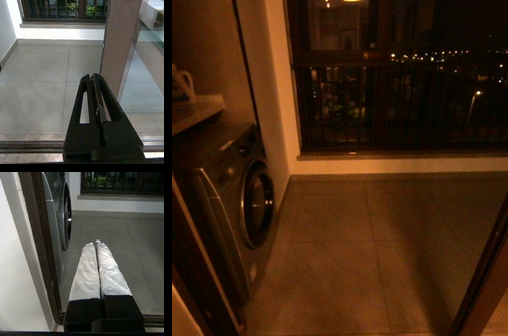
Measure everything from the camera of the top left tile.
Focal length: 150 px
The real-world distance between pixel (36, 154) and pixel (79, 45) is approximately 1.43m.
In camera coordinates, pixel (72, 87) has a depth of 1.44m.
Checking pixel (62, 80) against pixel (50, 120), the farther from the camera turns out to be pixel (62, 80).
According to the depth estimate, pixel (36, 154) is 0.98m from the camera.
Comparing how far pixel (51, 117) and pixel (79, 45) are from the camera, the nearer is pixel (51, 117).
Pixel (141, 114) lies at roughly 1.21m from the camera.
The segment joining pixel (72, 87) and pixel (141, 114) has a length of 0.66m.
